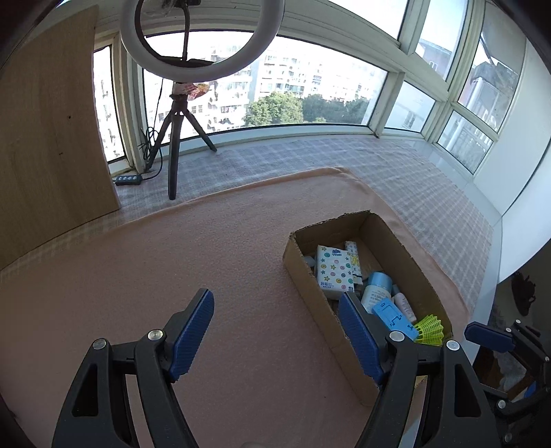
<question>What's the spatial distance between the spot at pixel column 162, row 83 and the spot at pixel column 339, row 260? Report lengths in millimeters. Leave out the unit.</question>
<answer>483</answer>
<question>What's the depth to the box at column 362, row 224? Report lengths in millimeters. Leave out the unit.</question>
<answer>353</answer>
